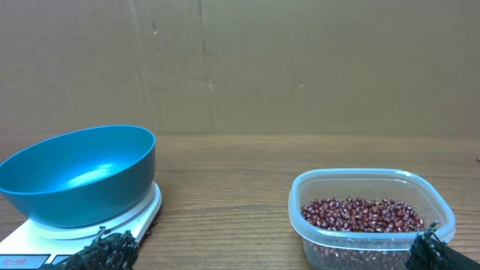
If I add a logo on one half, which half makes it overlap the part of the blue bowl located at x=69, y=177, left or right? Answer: left
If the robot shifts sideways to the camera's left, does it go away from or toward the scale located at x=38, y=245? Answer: toward
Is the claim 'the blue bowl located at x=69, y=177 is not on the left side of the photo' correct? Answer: no
